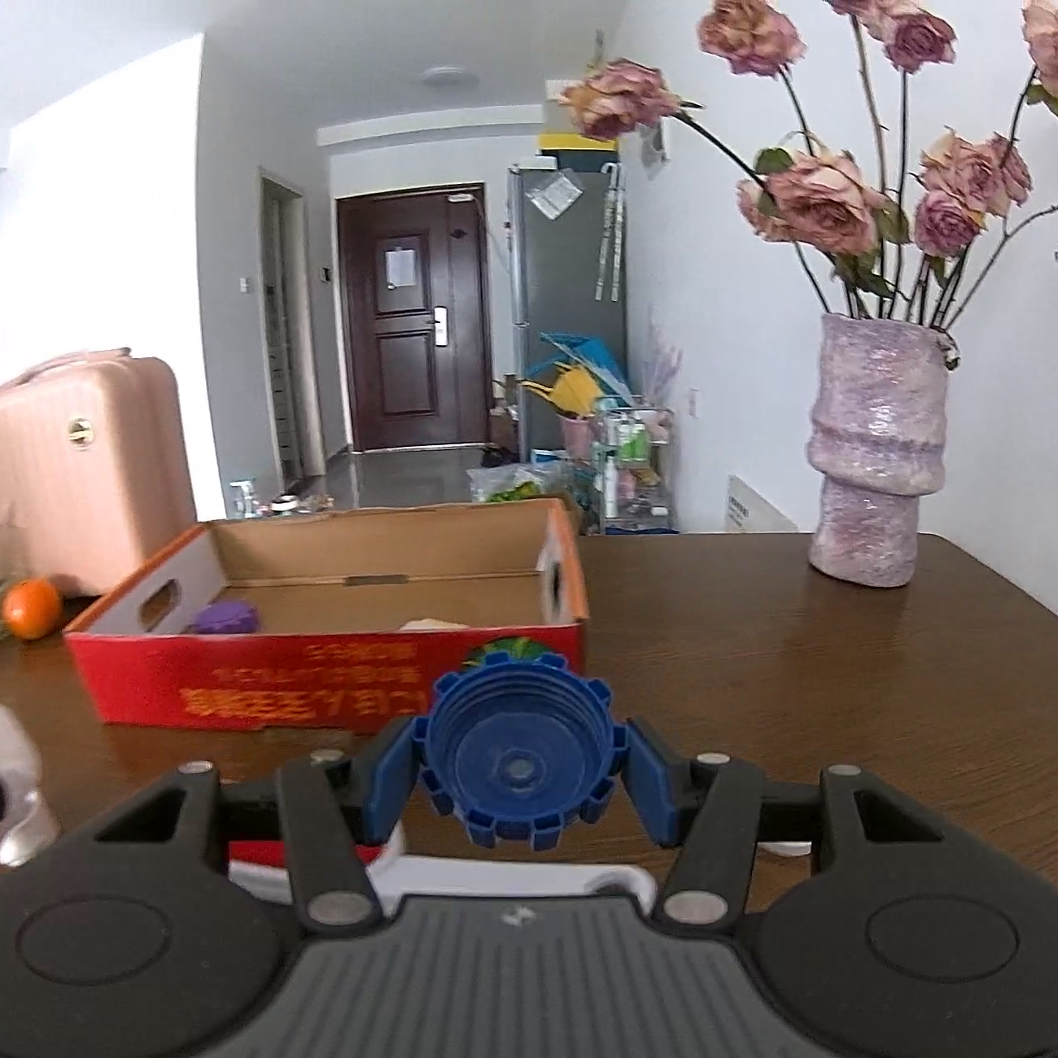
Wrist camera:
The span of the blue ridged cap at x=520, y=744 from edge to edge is 4.4 centimetres.
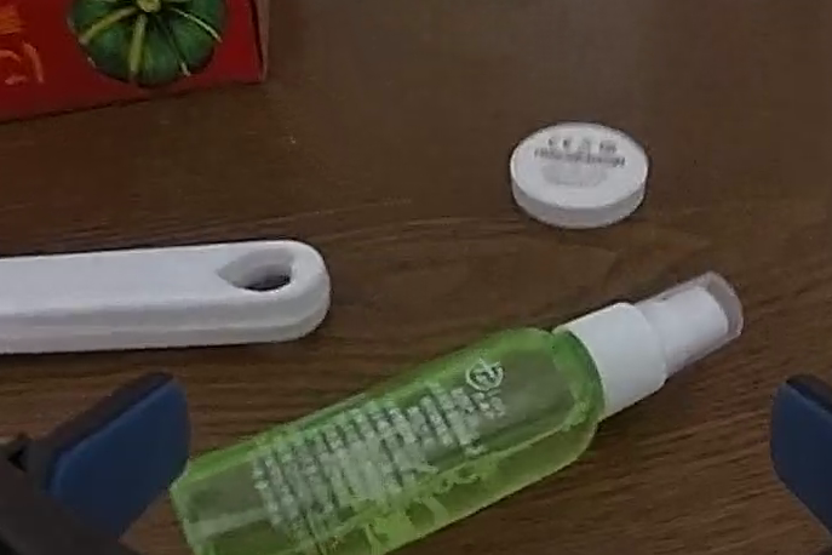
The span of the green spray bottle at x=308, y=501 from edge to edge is 3.1 centimetres.
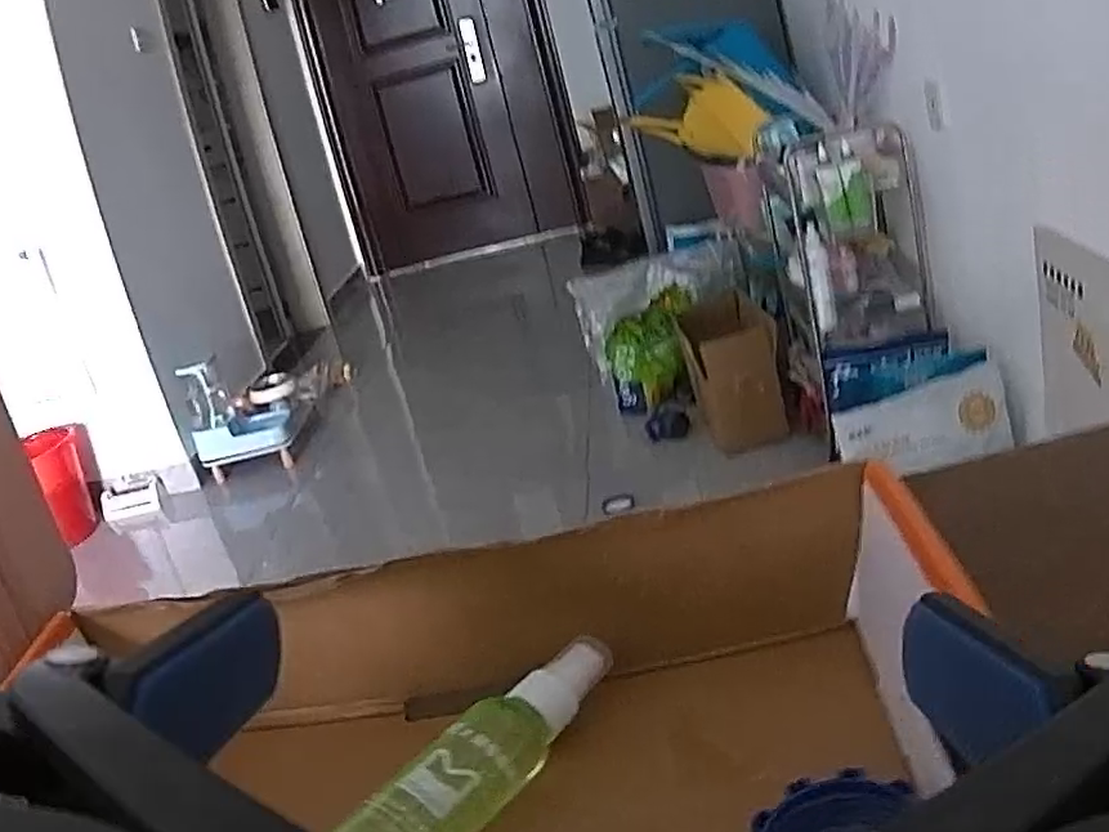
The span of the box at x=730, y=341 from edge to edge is 19.3 centimetres.
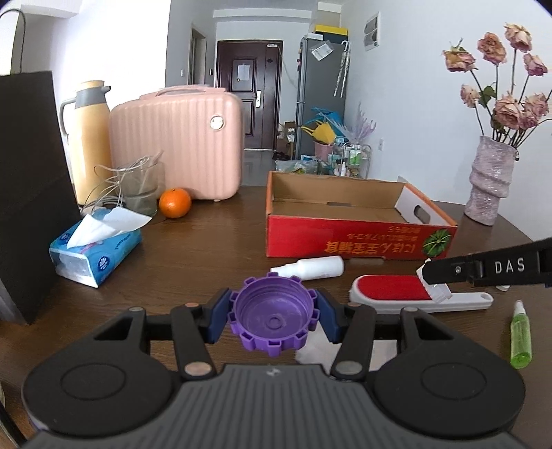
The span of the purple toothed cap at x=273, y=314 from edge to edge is 4.6 centimetres.
